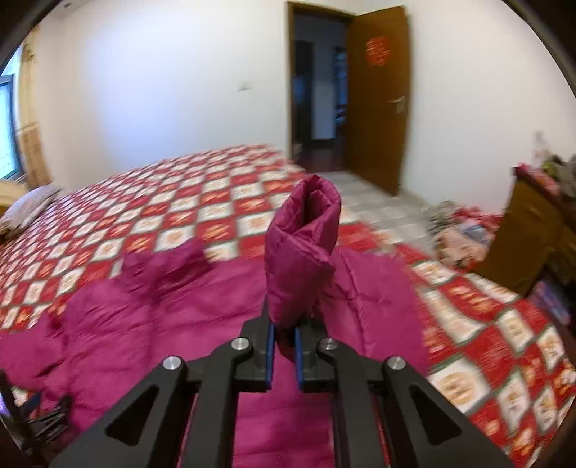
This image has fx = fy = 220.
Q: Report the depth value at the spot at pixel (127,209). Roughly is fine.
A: 24 inches
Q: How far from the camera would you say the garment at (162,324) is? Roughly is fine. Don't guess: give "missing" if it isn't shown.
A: 10 inches
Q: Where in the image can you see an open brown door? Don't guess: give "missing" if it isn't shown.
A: (378,108)
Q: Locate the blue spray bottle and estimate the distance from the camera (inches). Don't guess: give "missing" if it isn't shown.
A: missing
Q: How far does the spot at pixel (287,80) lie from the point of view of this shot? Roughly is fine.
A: 69 inches
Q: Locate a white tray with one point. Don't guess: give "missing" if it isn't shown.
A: missing
